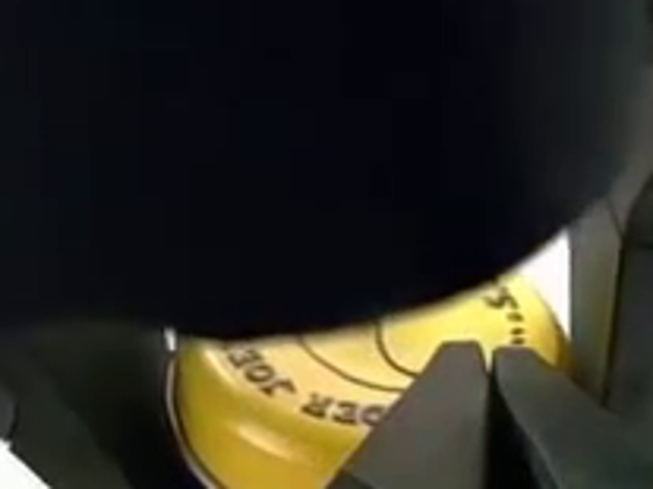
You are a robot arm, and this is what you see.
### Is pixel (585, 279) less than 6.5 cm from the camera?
No.

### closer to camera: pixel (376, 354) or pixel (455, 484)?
pixel (455, 484)

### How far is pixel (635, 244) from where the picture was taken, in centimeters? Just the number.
9.3

